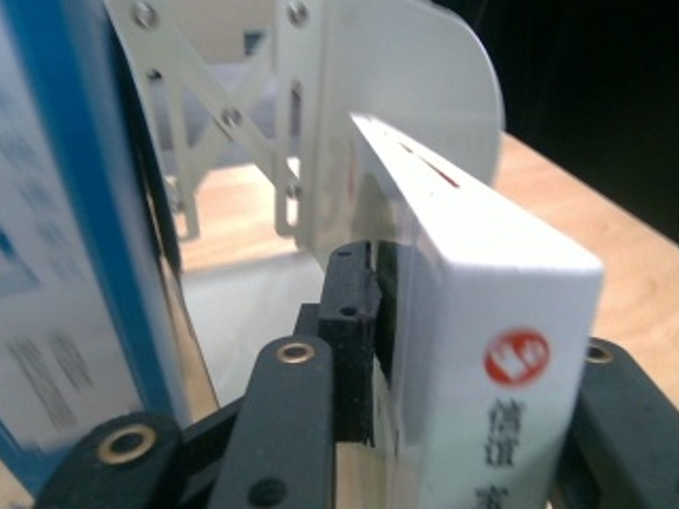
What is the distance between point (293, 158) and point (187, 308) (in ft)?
0.347

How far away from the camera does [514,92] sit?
137.3 centimetres

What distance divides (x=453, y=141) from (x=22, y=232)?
13.2cm

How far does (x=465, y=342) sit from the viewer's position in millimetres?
54

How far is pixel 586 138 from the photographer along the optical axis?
1203 millimetres

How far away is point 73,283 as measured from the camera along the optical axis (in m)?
0.066

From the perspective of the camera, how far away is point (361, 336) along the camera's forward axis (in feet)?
0.255

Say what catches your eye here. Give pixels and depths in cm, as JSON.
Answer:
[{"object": "white book", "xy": [491, 350], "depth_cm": 5.5}, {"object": "blue-edged book", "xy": [45, 213], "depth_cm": 5.9}]

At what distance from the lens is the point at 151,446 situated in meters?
0.058

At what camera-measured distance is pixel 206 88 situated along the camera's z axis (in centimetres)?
22.8

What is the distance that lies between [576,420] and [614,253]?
342 millimetres

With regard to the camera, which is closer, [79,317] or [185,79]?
[79,317]

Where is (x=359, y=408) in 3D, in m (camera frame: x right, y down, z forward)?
(0.004, 0.027, 0.080)

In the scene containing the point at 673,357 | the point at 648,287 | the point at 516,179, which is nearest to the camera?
the point at 673,357

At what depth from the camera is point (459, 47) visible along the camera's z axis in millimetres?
146

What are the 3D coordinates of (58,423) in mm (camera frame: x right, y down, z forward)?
(-48, 29, 81)

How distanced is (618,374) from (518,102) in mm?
1520

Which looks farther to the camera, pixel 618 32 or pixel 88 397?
pixel 618 32
